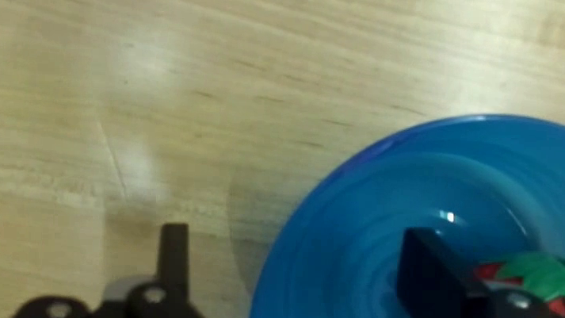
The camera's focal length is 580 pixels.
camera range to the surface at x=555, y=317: 130 mm
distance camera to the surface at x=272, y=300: 190 mm
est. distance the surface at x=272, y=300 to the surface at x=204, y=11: 96 mm
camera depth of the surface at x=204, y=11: 187 mm
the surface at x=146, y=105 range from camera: 187 mm
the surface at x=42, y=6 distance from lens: 180 mm
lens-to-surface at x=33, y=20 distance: 180 mm
